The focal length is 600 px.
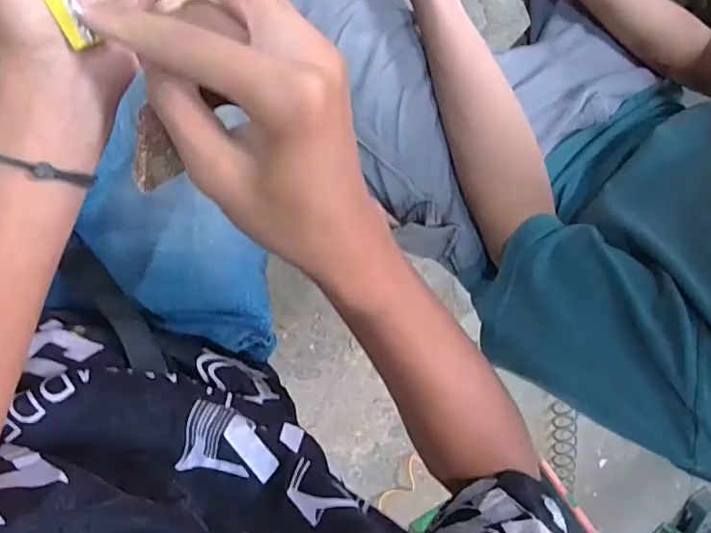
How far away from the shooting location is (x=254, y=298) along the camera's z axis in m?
0.44

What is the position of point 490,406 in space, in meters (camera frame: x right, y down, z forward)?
(0.080, 0.077, 0.329)

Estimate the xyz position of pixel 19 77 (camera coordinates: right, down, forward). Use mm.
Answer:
(-115, -69, 179)

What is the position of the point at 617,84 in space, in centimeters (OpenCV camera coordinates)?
(28.6, -18.1, 55.7)

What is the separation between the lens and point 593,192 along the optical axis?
545 millimetres

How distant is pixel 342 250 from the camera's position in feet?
0.75

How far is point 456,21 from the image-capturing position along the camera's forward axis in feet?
1.46

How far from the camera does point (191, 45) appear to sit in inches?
6.83

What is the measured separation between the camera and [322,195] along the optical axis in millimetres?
207

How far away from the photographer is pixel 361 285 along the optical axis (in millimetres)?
246

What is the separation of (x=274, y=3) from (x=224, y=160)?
0.189ft

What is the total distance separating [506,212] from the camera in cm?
46.3

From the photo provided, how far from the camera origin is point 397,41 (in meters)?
0.49

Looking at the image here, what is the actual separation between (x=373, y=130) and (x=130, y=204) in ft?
0.73
